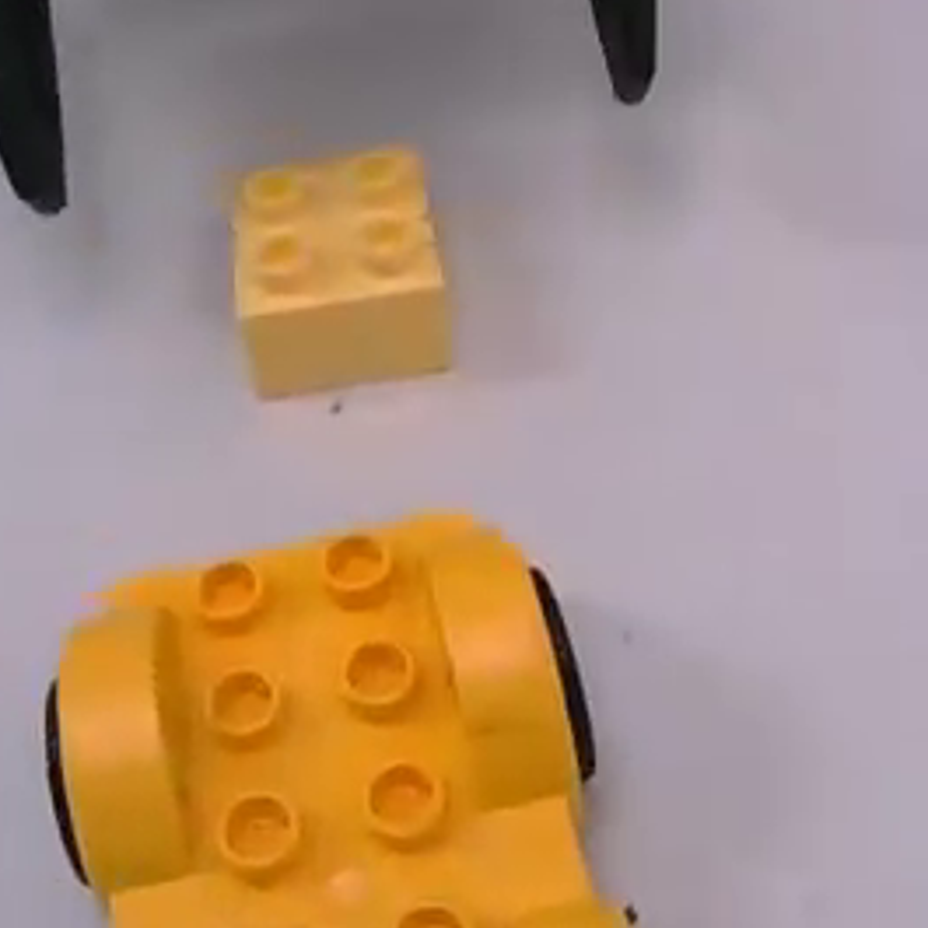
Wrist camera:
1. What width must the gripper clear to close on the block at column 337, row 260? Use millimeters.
31 mm.
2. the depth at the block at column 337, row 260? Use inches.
8.3 in.
